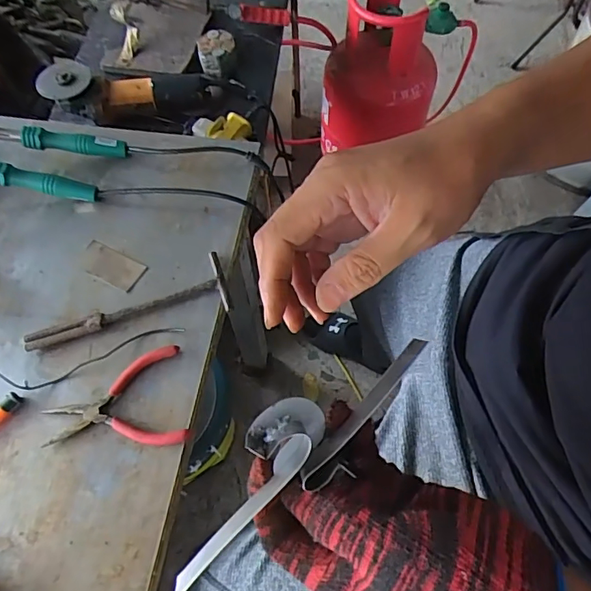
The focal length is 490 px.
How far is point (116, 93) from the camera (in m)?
0.854
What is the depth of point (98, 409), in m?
0.488
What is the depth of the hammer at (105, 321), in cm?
54.8
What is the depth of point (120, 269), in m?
0.574
